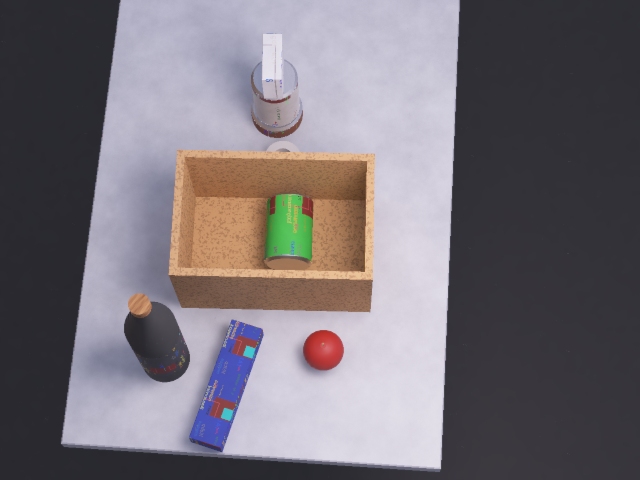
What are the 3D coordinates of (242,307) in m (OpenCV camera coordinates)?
(-0.122, 0.107, 2.137)

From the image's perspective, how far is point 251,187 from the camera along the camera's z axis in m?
2.16

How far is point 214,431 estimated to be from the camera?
2045mm

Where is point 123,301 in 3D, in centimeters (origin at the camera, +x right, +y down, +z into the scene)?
(-31.3, 9.8, 215.4)

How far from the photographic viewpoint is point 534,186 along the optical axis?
3037 millimetres

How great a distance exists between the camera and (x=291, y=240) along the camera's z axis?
2103 millimetres

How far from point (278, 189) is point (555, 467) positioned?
1.03 meters

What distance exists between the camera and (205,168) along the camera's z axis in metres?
2.09

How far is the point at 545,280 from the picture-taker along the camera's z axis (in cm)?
296.3

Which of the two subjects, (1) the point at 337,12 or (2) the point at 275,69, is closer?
(2) the point at 275,69

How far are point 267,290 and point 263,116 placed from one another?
0.31m

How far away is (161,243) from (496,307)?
100.3 centimetres

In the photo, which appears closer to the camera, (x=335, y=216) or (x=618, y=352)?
(x=335, y=216)

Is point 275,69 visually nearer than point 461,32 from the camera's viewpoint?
Yes

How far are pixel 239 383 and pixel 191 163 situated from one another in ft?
1.13

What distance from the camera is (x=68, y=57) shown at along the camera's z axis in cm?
316.1

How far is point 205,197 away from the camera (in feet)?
7.24

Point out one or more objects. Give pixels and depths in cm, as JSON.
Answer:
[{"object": "can", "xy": [289, 231], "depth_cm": 210.7}]
